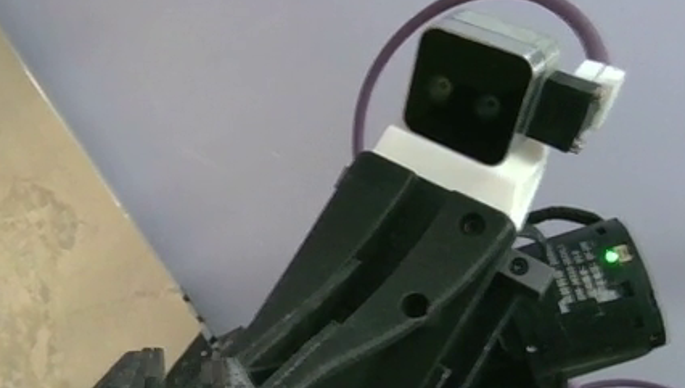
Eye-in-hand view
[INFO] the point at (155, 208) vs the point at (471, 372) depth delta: 0.558 meters.
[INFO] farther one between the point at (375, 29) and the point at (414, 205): The point at (375, 29).
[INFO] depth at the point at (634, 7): 0.623 meters.
